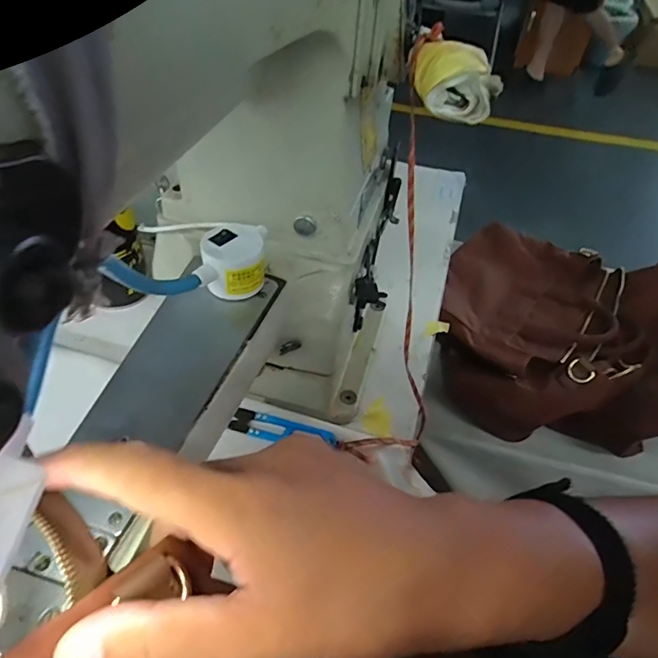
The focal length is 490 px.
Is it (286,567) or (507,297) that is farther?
(507,297)

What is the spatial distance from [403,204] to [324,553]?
0.536 meters

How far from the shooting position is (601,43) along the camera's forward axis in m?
2.302

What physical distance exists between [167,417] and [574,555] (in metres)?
0.197

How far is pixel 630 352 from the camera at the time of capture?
64.8 centimetres

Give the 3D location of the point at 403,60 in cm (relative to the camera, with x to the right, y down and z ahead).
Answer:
(4.2, -15.1, 27.3)

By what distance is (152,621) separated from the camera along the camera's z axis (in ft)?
0.535

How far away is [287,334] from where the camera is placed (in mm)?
345

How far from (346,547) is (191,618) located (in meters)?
0.058

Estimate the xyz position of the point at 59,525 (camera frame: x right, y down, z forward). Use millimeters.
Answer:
(-107, 78, 193)

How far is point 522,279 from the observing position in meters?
0.756

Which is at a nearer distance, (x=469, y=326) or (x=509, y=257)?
(x=469, y=326)

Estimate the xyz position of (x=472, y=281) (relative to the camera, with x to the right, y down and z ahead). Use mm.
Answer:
(218, -73, 739)

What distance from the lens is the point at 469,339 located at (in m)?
0.662

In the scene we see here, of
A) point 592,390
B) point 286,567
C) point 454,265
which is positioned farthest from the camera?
point 454,265

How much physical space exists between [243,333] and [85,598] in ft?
0.475

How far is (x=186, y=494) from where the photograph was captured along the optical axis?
0.164 m

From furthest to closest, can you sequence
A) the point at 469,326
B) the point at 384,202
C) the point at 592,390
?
the point at 469,326, the point at 592,390, the point at 384,202

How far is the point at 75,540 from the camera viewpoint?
0.192 meters

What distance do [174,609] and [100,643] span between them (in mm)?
24

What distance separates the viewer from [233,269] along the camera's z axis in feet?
0.911

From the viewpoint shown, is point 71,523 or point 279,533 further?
point 71,523

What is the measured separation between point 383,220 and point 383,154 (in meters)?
0.057
